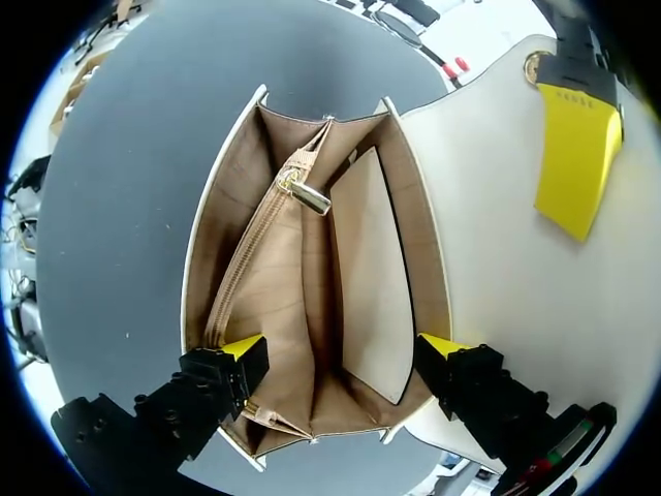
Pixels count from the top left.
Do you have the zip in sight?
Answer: Yep
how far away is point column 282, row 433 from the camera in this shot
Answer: 3 inches
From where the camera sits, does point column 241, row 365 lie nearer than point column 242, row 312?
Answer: Yep
